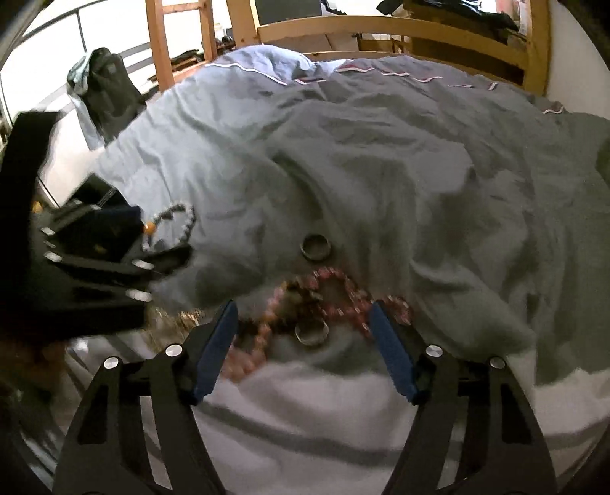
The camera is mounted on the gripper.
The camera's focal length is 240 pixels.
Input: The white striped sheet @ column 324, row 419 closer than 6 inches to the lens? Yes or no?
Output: Yes
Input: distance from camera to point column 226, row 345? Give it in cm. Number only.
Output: 9
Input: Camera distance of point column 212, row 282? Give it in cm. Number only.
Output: 16
